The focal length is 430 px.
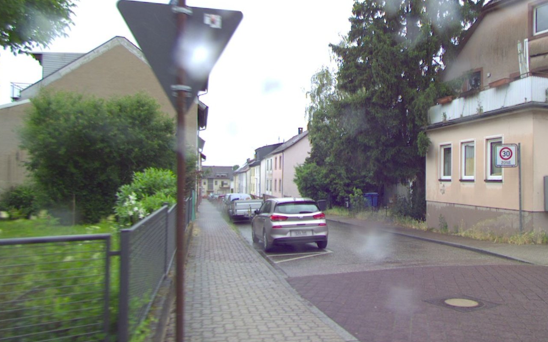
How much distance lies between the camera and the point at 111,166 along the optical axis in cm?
1720

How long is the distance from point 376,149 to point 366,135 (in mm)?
842

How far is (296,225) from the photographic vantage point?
37.6ft

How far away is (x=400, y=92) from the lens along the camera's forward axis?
63.6 ft

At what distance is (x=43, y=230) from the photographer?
42.3 ft

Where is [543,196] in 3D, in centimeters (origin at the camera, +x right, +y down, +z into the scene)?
(799, 73, 1182)

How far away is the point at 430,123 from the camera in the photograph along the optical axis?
1720 centimetres

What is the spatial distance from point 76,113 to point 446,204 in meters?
14.3

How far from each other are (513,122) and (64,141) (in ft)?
51.3

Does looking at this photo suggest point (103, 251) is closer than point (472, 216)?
Yes

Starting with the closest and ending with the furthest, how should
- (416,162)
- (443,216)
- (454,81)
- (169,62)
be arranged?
1. (169,62)
2. (443,216)
3. (454,81)
4. (416,162)

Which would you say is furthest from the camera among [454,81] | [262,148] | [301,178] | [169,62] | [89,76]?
[262,148]

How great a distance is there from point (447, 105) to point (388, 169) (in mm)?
4401

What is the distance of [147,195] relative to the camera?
8869 mm

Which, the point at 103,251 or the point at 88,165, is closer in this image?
the point at 103,251

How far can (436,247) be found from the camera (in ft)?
38.7

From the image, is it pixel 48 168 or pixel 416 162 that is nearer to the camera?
pixel 48 168

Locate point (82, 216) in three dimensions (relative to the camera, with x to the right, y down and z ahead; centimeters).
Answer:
(-756, 174, 1797)

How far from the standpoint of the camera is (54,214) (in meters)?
17.7

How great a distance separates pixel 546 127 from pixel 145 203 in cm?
1125

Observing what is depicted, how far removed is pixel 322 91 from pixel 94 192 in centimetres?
2661

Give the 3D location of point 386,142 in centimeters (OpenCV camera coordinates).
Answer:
(530, -127, 1947)

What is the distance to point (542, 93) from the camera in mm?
11965
